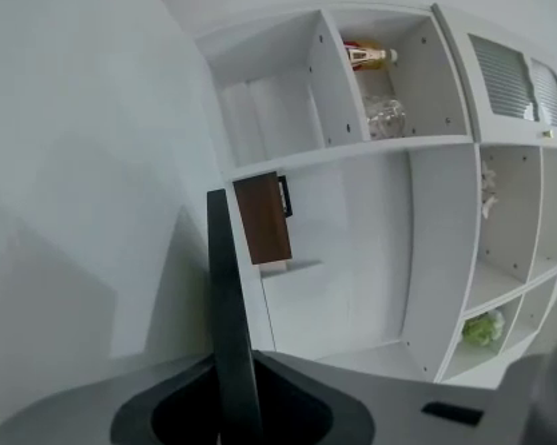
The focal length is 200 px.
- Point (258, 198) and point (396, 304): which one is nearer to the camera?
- Point (258, 198).
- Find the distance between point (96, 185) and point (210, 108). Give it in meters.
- 0.329 m.
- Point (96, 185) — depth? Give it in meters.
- 0.066 m.
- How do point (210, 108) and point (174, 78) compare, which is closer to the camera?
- Point (174, 78).
